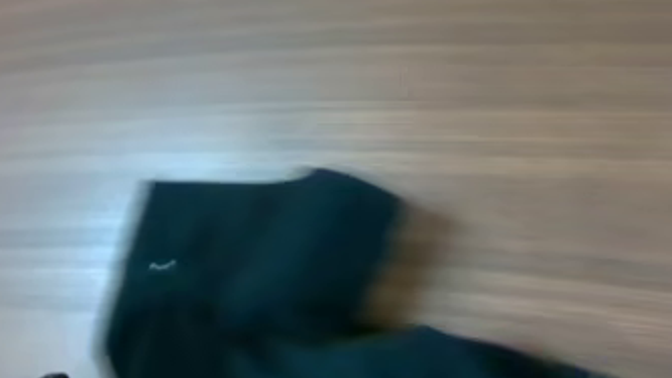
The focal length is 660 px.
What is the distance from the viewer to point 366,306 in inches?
14.20

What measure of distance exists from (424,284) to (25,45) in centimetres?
37.8

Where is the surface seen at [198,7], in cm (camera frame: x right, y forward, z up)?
(-9.8, 46.6, 13.0)

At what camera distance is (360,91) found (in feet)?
1.32

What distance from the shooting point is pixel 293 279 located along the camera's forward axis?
1.078 feet

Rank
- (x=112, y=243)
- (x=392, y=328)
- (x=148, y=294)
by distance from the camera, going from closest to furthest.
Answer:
(x=392, y=328)
(x=148, y=294)
(x=112, y=243)

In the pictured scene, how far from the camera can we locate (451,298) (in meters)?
0.35

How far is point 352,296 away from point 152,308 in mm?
126

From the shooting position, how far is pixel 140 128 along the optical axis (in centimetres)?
45.6

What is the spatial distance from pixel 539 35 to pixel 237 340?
238 mm

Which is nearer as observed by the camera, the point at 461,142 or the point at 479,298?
the point at 479,298

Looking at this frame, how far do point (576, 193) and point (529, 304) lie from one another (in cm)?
6.3

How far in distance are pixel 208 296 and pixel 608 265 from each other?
0.697 ft

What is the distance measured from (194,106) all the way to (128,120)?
0.177 ft

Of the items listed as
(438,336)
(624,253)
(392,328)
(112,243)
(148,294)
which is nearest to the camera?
(438,336)

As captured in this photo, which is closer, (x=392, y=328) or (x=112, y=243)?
(x=392, y=328)

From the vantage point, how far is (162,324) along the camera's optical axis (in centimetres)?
37.2

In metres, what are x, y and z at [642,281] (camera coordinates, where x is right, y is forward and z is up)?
(0.151, 0.319, -0.046)

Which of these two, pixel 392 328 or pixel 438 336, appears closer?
pixel 438 336

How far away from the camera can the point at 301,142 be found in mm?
407

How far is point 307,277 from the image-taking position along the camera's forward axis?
0.33 metres

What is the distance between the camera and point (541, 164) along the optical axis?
35.1 centimetres

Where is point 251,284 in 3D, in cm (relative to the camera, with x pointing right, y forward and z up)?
(-4.3, 33.6, -4.8)
